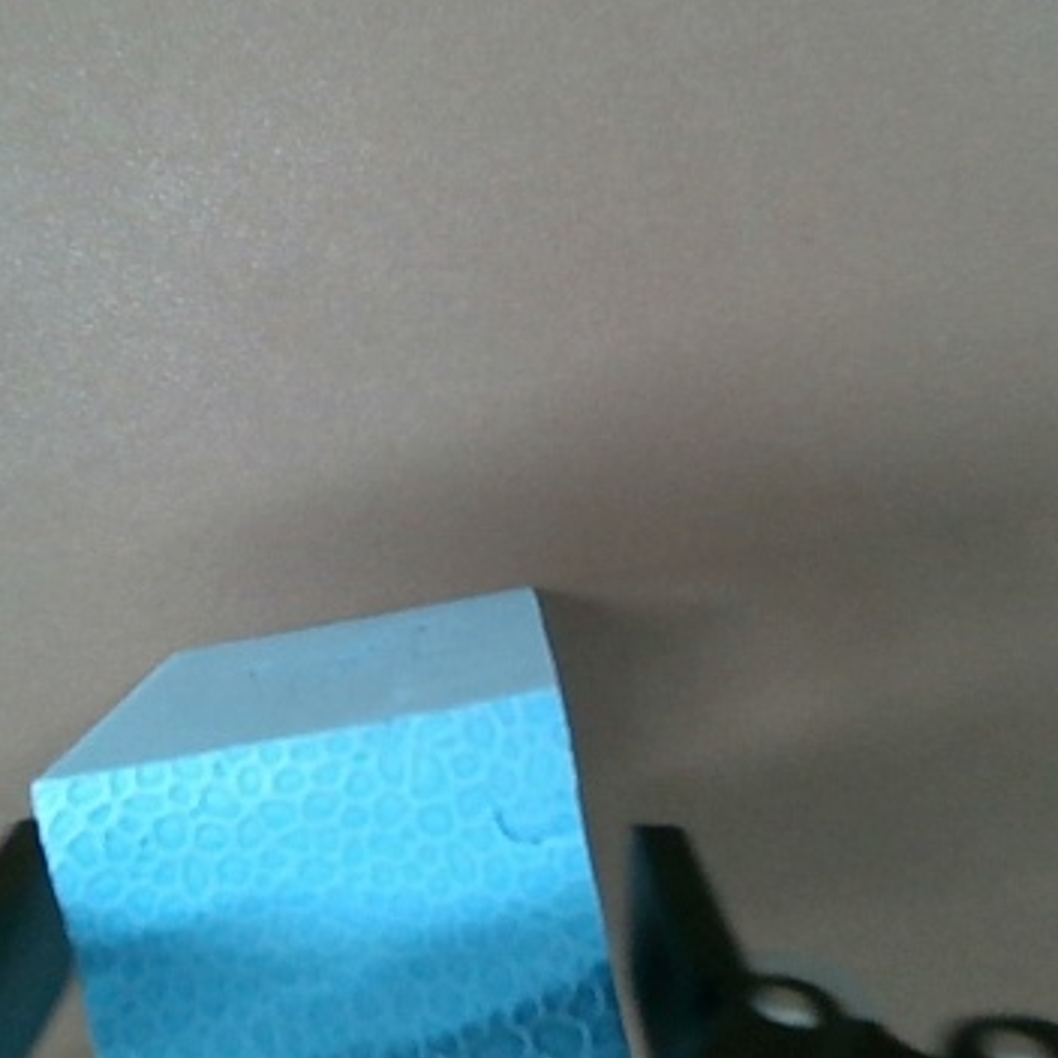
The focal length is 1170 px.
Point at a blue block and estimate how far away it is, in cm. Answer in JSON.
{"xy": [320, 861], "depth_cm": 12.3}
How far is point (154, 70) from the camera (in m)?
0.182
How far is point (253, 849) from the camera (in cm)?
12.3
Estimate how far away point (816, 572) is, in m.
0.184
